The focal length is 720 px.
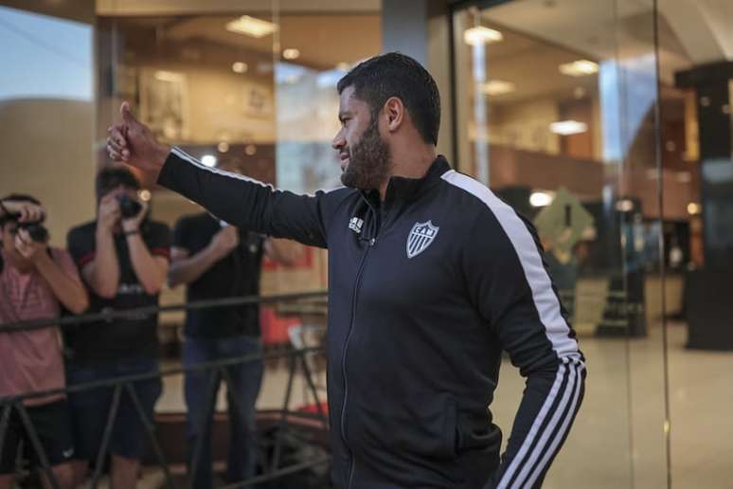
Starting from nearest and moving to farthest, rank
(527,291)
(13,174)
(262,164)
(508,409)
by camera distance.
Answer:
(527,291) < (508,409) < (13,174) < (262,164)

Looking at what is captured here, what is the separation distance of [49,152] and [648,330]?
3.50m

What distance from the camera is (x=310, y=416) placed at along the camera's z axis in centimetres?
407

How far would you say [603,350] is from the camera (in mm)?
3094

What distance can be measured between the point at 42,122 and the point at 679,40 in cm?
352

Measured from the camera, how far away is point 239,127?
22.2ft

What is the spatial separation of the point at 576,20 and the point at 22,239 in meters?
2.57

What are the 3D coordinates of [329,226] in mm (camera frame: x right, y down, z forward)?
(-82, -38, 1581)

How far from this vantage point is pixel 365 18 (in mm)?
6934

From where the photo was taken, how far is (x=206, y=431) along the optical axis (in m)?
3.74

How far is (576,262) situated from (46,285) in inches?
91.1

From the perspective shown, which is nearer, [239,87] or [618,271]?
[618,271]

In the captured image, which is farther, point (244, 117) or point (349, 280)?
point (244, 117)

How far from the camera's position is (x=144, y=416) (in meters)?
3.17

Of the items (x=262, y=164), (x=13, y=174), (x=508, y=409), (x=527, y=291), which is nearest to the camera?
(x=527, y=291)

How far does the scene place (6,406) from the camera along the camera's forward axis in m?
2.66

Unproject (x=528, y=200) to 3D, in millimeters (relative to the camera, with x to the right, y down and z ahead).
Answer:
(731, -198, 3246)

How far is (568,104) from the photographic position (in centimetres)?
412

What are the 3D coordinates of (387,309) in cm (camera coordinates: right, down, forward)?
(4, 11, 127)

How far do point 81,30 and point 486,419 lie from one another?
13.8ft

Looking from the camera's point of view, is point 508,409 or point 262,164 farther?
point 262,164

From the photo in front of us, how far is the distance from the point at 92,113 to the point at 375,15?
3.22 meters

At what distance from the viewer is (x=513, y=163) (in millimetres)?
3713
